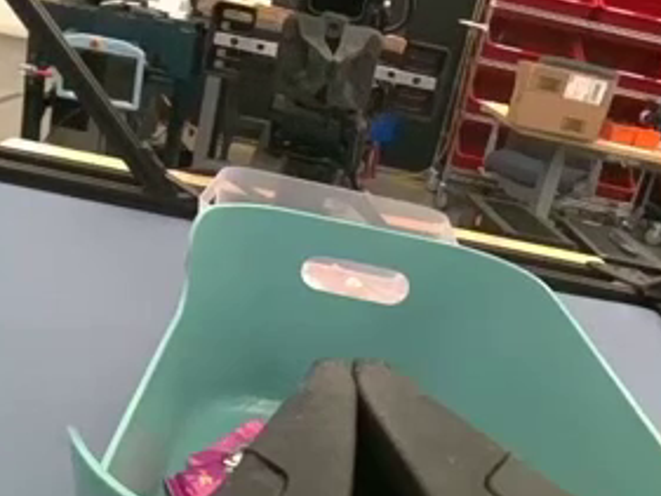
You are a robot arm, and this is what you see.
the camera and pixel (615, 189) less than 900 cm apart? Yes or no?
Yes
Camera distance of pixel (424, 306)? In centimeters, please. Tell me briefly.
Pixel (424, 306) lies at roughly 42.4 cm from the camera.
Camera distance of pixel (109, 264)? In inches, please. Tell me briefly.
Pixel (109, 264) sits 23.3 in from the camera.
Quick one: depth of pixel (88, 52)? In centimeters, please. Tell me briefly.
Pixel (88, 52) appears at a camera distance of 259.3 cm.
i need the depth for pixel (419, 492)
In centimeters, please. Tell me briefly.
Pixel (419, 492) sits 7.1 cm from the camera.
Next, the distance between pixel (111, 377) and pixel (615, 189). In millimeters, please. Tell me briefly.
Pixel (111, 377) and pixel (615, 189) sit about 4046 mm from each other.
